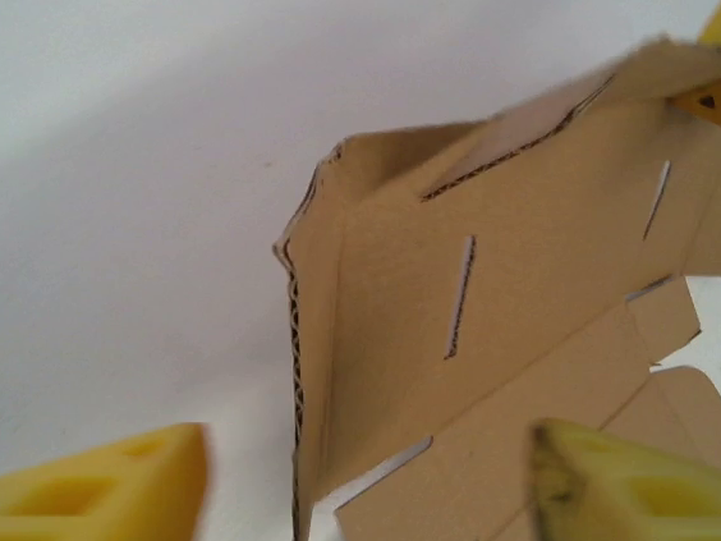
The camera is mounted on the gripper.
Please verify whether the lens is less than 10 cm from the spot at pixel 486,411. Answer yes or no. Answer: No
How far is the spot at pixel 109,100 from where the picture was taken? Answer in a sentence. Answer: The depth of the spot at pixel 109,100 is 21.5 cm.
please estimate depth for the spot at pixel 178,183
Answer in a sentence. Answer: The z-distance from the camera to the spot at pixel 178,183 is 21.3 cm.
Is the spot at pixel 480,76 at less than 15 cm from the camera? Answer yes or no. Answer: No
For this image, is the camera closer to the spot at pixel 139,466 or not, when compared with the spot at pixel 205,110? Answer yes or no. Answer: Yes
For this image, determine the depth of the spot at pixel 281,343. Answer in a sentence. Answer: Judging by eye, the spot at pixel 281,343 is 20.5 cm from the camera.
What's the as-the-crow-flies distance from the spot at pixel 178,183 to the spot at pixel 205,110? Answer in a sentence. Answer: The spot at pixel 178,183 and the spot at pixel 205,110 sit about 3.9 cm from each other.
